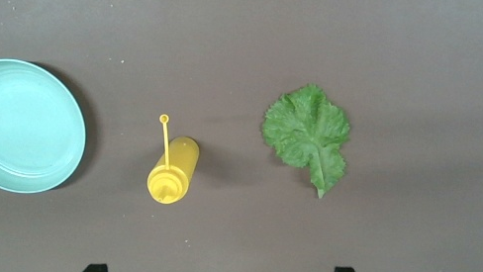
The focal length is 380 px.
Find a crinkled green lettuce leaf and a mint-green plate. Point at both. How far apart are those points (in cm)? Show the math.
Crinkled green lettuce leaf: at (307, 134), depth ~ 55.9 cm
Mint-green plate: at (16, 125), depth ~ 56.7 cm
Difference across the image ~ 43.2 cm
Depth difference = 56.7 - 55.9 = 0.8 cm
Total distance = sqrt(difference across the image**2 + depth difference**2) = sqrt(43.2**2 + 0.8**2) = 43.2 cm
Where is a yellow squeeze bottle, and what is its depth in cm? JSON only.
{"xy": [173, 171], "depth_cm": 43.9}
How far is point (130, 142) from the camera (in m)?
0.578
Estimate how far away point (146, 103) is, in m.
0.562
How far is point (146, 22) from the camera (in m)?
0.534
